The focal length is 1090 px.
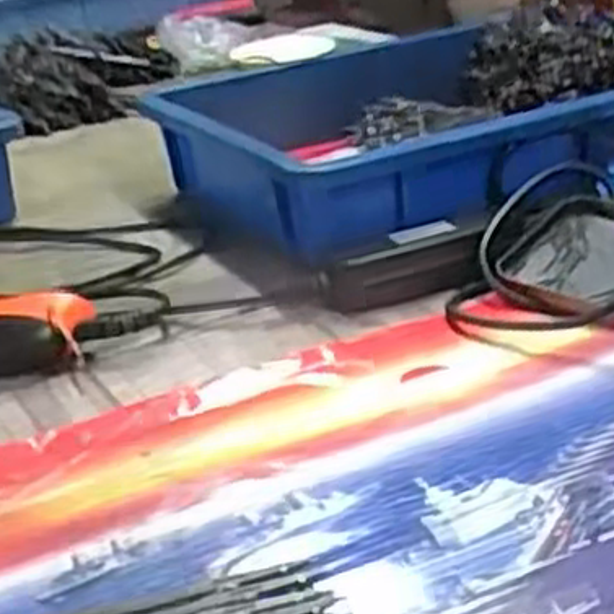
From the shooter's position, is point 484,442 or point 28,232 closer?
point 484,442

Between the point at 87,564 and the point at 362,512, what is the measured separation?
0.383ft

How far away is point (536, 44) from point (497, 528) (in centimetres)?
55.2

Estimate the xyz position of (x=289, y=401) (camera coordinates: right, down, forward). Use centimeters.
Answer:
(-0.9, 4.9, 56.4)

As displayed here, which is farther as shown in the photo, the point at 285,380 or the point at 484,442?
the point at 285,380

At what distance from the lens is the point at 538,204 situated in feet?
2.221

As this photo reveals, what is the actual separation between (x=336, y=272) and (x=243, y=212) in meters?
0.175

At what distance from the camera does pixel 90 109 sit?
1.161 m

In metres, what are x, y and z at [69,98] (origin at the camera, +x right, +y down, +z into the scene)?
(-0.236, -0.206, 1.161)

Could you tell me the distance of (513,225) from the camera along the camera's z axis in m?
0.666

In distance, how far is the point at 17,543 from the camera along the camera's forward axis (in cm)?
47.3

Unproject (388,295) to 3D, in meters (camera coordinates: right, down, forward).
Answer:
(0.049, -0.007, 0.654)

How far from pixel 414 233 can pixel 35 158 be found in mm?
525

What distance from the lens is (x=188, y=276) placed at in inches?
29.45

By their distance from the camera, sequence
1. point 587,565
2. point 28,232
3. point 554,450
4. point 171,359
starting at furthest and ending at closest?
point 28,232, point 171,359, point 554,450, point 587,565

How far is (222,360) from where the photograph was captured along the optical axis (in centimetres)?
60.8

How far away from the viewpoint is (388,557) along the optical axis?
42.4cm

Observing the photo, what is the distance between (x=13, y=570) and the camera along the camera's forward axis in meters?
0.454

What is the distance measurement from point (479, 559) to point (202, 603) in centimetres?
10.9

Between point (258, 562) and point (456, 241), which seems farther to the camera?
point (456, 241)

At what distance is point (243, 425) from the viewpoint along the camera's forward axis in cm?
54.8

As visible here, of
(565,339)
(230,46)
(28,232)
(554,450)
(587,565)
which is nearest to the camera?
(587,565)

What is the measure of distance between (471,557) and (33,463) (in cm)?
22.8
